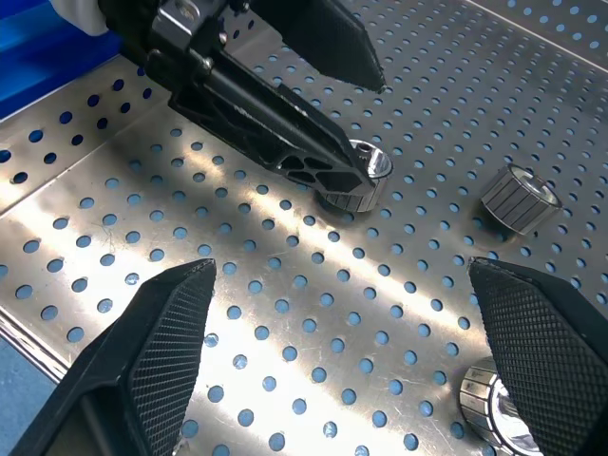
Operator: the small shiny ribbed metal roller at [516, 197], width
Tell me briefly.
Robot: 3.2 centimetres wide.
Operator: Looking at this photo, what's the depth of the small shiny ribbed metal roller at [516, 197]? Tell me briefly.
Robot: I'd say 20.0 centimetres.
